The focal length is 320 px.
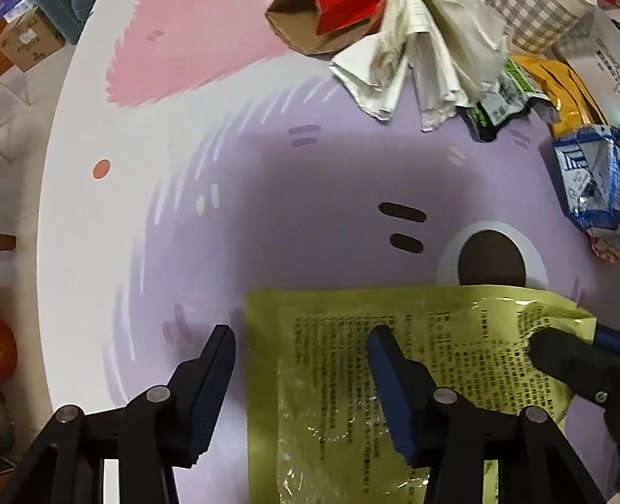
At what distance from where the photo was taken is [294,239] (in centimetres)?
12.4

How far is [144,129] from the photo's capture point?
13.9 centimetres

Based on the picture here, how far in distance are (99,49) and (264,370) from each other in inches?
9.32

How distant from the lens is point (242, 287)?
0.120 meters

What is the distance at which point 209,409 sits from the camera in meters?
0.081

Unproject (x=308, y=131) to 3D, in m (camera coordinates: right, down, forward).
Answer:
(-0.001, -0.053, 0.136)

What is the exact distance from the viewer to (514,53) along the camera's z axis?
155 millimetres

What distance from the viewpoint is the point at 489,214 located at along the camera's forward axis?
0.126m

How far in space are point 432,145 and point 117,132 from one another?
0.158m

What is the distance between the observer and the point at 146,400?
0.071 m

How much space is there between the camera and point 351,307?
118 mm

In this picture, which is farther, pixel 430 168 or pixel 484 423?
pixel 430 168

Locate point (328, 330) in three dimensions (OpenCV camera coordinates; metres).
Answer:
(0.007, 0.029, 0.116)

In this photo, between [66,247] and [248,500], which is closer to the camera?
[248,500]

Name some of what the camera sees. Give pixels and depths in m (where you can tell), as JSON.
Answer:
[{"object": "yellow-green plastic wrapper", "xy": [342, 413]}, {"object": "worktop", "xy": [205, 223], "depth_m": 0.126}]

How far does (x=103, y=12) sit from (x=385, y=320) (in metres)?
0.313

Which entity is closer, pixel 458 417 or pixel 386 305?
pixel 458 417

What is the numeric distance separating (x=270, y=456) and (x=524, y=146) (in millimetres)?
185
